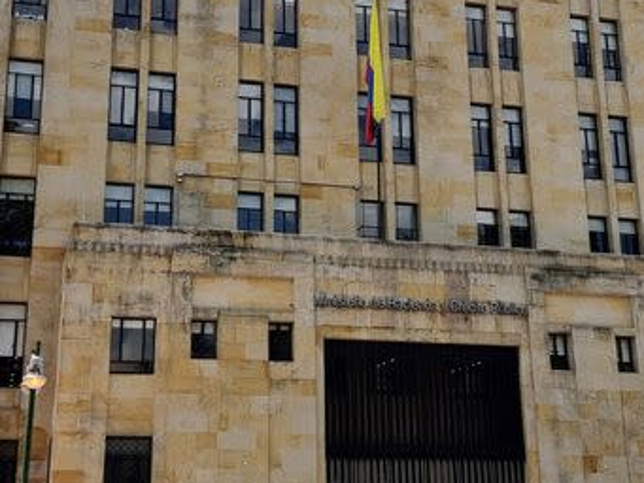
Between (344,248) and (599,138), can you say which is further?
(599,138)

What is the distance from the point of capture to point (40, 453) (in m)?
27.3

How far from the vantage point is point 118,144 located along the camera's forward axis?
1200 inches

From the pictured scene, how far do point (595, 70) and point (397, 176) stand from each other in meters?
8.92

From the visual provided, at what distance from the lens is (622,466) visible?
97.2 feet

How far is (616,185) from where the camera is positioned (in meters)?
34.9

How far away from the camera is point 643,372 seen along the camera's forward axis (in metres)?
30.7

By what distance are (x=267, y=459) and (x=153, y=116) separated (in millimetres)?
11288

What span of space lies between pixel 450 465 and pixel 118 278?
36.0 ft

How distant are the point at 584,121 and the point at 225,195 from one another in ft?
43.9

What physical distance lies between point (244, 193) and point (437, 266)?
6476 mm

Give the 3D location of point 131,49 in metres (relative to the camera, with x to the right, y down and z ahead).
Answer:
(-6.04, -6.07, 31.24)

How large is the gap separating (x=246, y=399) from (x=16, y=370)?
6.77 meters

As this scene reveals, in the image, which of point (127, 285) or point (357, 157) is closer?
point (127, 285)

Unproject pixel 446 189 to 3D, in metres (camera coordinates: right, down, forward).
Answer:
(4.11, -1.73, 33.02)

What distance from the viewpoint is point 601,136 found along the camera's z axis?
35127mm

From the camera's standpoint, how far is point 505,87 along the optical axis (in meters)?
34.7

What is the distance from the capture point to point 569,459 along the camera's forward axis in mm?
29250

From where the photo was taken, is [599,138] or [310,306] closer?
[310,306]

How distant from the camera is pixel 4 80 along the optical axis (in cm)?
2997

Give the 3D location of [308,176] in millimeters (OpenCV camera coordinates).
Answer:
(-431, -2090, 31772)
